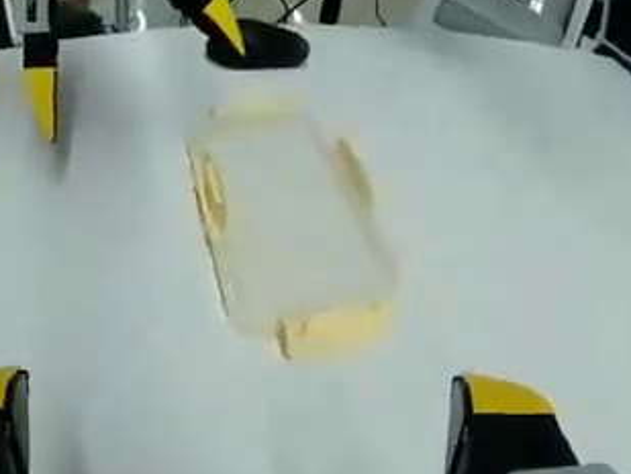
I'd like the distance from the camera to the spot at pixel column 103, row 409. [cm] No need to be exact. 18 cm
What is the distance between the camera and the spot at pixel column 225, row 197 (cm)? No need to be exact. 29 cm
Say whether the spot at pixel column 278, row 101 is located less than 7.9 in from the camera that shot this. no
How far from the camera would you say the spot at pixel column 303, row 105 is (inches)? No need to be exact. 15 in
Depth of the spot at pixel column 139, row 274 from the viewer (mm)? 234 mm
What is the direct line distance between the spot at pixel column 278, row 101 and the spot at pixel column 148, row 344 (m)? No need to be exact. 0.24 m
